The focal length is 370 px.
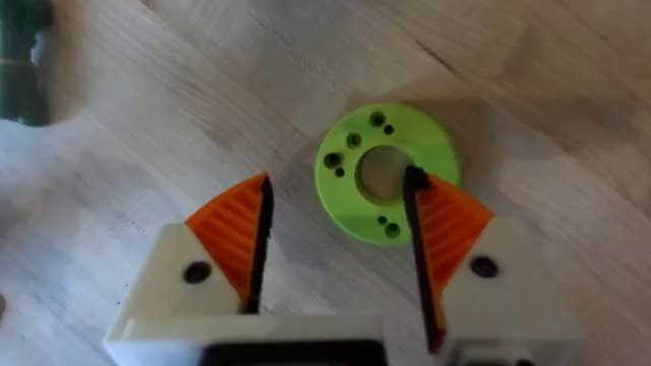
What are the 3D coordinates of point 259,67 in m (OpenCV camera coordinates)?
(-0.050, -0.079, 0.266)

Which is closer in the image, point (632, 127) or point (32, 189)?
point (632, 127)

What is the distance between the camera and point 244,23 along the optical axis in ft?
0.88

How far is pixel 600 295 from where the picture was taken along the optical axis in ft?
0.78

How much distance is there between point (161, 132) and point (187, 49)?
65mm

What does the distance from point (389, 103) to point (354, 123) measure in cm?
3.2

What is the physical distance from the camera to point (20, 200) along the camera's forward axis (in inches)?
11.91

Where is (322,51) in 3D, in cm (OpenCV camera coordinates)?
(-0.5, -8.8, 25.8)

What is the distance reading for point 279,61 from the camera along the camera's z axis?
0.26 meters

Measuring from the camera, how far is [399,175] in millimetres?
244

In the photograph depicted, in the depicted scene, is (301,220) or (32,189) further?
(32,189)

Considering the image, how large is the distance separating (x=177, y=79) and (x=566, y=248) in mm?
292

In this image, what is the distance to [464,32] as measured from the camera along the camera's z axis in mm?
243

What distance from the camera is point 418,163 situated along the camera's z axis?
23.2cm

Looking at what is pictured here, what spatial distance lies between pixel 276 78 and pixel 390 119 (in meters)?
0.09

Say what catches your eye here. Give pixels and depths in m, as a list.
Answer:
- lime-green perforated disc (341, 167): 0.240 m

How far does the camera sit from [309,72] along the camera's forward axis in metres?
0.26

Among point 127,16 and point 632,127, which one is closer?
point 632,127
